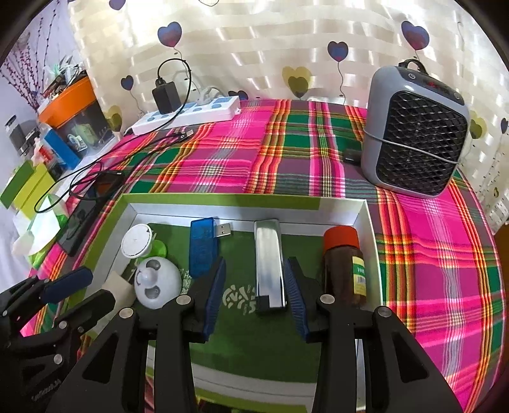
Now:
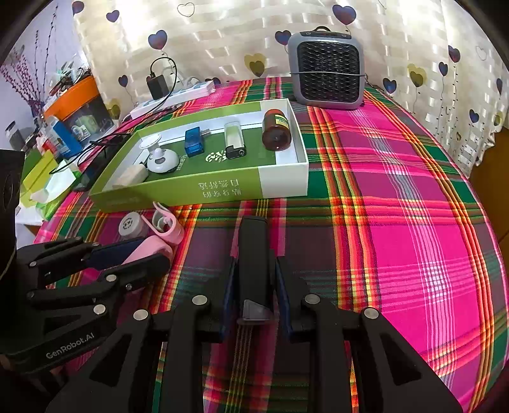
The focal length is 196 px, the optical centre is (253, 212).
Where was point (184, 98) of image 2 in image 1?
[199, 120]
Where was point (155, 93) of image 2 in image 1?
[162, 106]
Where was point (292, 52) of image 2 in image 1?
[381, 102]
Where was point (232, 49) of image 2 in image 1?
[268, 55]
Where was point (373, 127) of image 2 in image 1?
[449, 243]
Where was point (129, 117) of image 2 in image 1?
[131, 130]
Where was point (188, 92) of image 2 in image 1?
[204, 112]
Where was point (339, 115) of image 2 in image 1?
[415, 212]
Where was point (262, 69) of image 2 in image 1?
[304, 89]
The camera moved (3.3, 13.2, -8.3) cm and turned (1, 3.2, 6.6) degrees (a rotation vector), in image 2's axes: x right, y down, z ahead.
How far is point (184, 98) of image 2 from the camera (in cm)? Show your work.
In image 1: (199, 120)
Lens distortion: too large to triangulate
Depth by eye ≈ 41.2 cm
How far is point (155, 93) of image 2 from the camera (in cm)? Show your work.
In image 1: (162, 106)
Lens distortion: too large to triangulate
Depth by eye ≈ 41.4 cm
